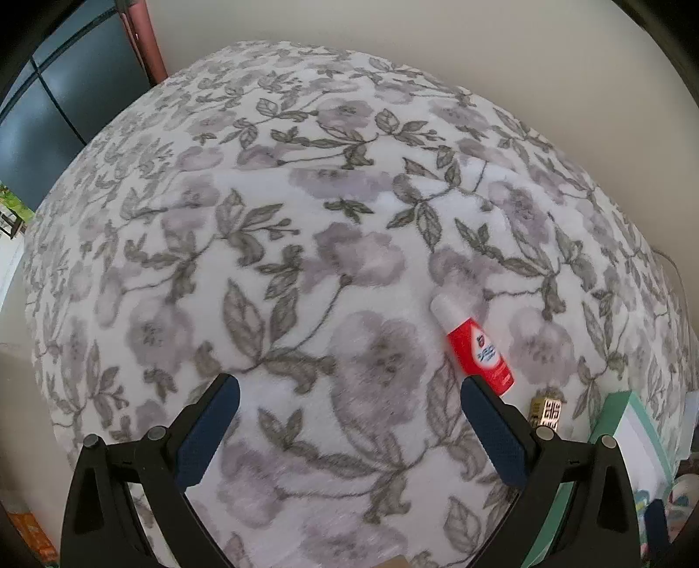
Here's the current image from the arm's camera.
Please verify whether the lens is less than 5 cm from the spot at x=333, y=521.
No.
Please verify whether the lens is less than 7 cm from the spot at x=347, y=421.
No.
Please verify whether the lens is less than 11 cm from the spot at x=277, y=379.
No.
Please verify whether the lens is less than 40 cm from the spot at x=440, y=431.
Yes.
